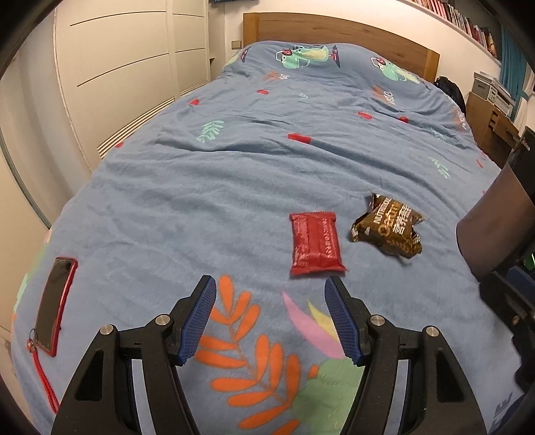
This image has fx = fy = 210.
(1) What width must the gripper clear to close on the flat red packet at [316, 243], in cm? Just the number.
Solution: 4.8
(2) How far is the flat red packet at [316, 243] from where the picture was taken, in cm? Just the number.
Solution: 20.3
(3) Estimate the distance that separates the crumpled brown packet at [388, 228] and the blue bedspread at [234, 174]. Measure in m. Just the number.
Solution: 0.210
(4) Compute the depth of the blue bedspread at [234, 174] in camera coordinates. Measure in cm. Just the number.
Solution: 28.0
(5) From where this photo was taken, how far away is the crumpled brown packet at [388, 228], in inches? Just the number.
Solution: 7.7
